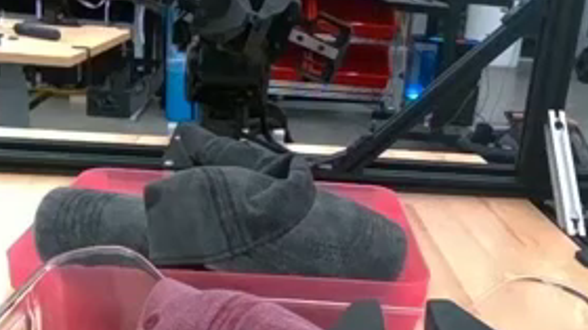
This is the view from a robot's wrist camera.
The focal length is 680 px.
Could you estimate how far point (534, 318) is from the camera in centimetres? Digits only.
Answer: 51.3
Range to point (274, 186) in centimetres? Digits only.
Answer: 44.9
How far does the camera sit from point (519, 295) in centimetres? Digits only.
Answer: 55.3
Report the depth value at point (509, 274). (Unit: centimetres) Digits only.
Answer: 59.4
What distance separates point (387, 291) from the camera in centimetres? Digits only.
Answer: 43.2
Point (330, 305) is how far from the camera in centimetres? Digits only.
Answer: 41.9
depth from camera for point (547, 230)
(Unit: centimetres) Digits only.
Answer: 71.0
